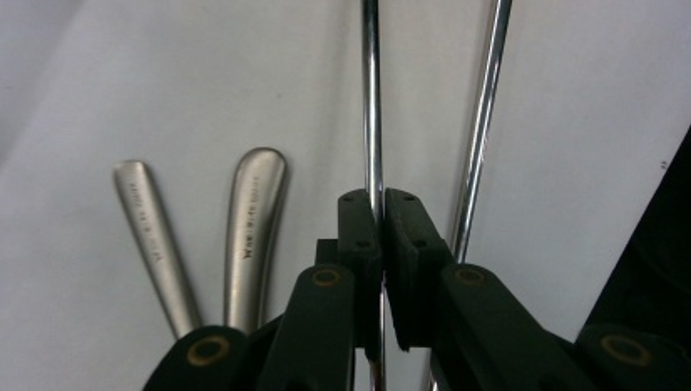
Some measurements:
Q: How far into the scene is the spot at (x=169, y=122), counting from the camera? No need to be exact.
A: approx. 13 centimeters
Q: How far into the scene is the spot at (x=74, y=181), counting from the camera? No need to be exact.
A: approx. 13 centimeters
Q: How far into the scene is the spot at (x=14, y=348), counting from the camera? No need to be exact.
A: approx. 13 centimeters
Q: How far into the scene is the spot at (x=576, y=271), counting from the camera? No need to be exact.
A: approx. 14 centimeters
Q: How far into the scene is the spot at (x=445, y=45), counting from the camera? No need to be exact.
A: approx. 14 centimeters
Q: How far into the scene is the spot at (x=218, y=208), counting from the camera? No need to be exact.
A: approx. 13 centimeters
